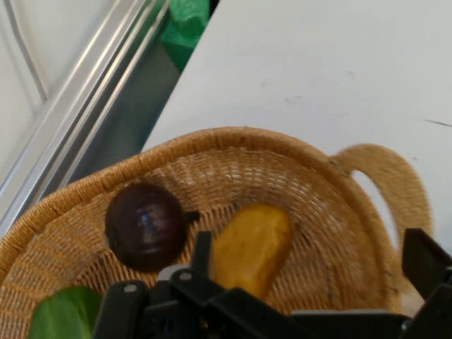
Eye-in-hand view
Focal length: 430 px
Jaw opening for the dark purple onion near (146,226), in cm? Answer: 7.6 cm.
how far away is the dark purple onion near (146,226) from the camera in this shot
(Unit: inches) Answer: 13.8 in.
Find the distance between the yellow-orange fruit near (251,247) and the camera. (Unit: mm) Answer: 342 mm.
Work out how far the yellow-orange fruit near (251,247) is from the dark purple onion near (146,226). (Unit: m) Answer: 0.087 m.
